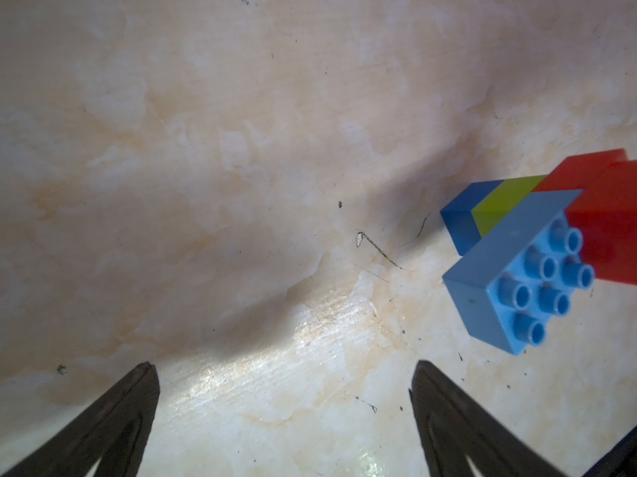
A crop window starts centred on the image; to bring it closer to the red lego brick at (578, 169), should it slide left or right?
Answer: Right
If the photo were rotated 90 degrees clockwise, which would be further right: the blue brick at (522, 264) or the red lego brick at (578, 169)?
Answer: The red lego brick
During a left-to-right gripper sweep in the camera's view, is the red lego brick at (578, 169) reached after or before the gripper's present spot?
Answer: After
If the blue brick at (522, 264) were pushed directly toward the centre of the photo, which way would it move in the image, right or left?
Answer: Left
